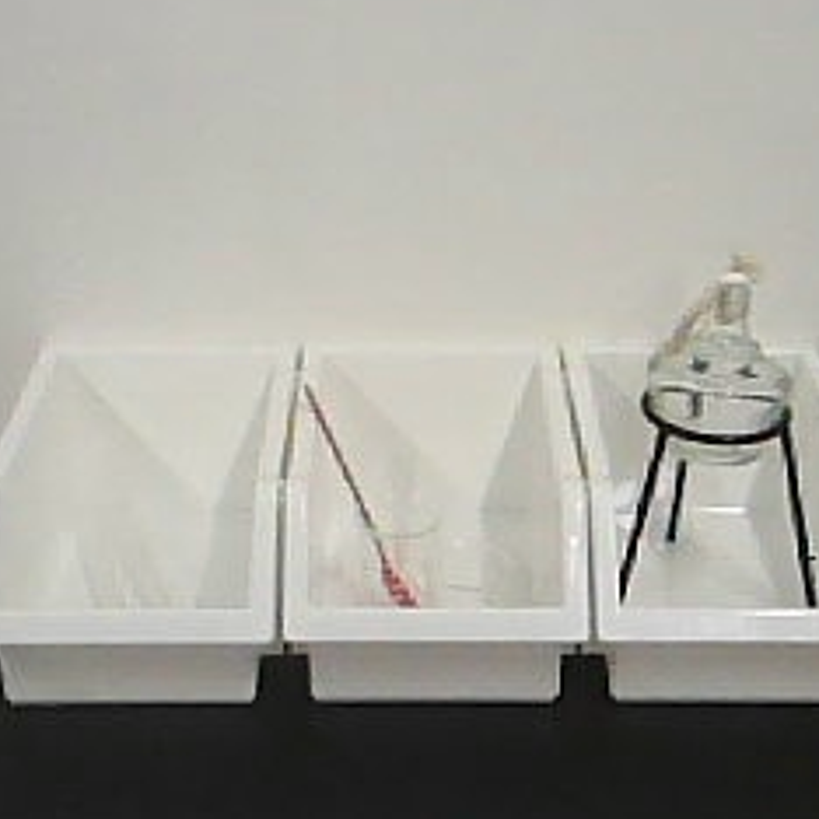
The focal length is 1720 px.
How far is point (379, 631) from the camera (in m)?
0.865
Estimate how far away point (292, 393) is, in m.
1.003
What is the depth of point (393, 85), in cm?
98.1
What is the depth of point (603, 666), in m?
0.889
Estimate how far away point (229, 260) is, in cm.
102.0
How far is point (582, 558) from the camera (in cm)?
87.0
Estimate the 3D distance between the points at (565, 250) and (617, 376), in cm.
8.3
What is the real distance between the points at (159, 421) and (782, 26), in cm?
43.3
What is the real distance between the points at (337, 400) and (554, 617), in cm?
24.4
